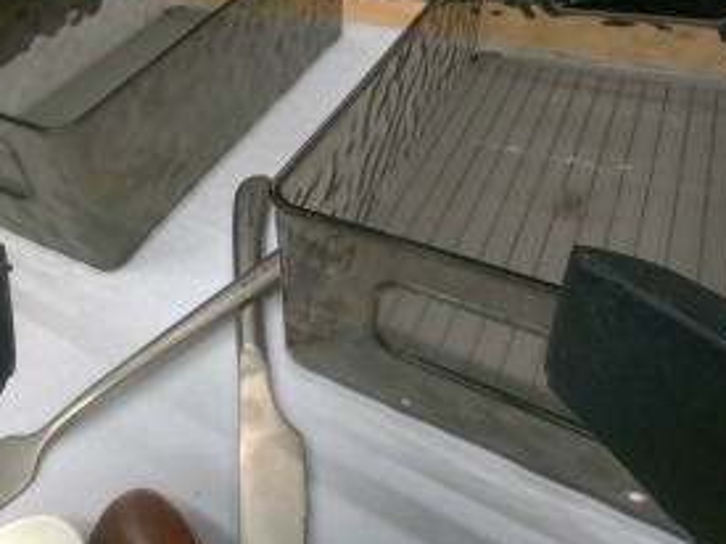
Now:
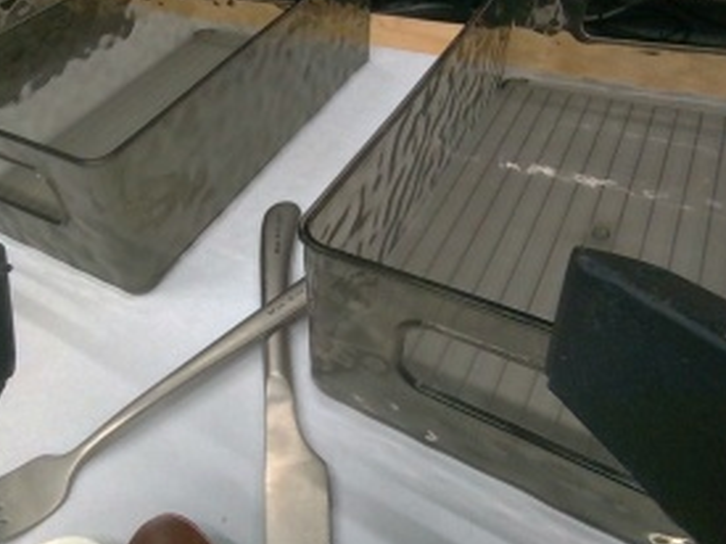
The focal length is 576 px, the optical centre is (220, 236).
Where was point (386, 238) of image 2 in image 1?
[360, 208]
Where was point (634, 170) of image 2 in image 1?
[604, 141]
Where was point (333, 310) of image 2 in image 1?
[308, 276]
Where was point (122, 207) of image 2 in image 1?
[89, 178]
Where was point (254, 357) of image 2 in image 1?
[227, 331]
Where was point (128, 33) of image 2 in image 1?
[95, 9]
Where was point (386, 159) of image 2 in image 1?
[359, 124]
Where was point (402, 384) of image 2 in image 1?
[378, 350]
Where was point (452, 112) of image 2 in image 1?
[425, 81]
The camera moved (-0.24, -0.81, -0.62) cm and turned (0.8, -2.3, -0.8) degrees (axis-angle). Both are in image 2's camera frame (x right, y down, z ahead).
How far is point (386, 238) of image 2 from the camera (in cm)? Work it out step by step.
In image 1: (360, 208)
Lens distortion: small
Corrected for the turn = (360, 208) rotated by (-0.8, 2.3, 0.8) degrees = (385, 218)
Parallax in y = 218 - 238 = -20 px
Pixels from centre = 218 - 236 = -18 px
Depth = (focal length · move down - pixels from centre · move ahead) / parallax = (576 · (-0.81) - (-18) · (-0.62)) / (-20) = (-466.56 - 11.16) / (-20) = -477.72 / (-20) = 23.9 cm
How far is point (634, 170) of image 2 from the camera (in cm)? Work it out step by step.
In image 1: (604, 141)
Lens distortion: small
Corrected for the turn = (604, 141) rotated by (-0.8, 2.3, 0.8) degrees = (639, 152)
Parallax in y = 152 - 170 = -18 px
Pixels from centre = 152 - 236 = -84 px
Depth = (focal length · move down - pixels from centre · move ahead) / parallax = (576 · (-0.81) - (-84) · (-0.62)) / (-18) = (-466.56 - 52.08) / (-18) = -518.64 / (-18) = 28.8 cm
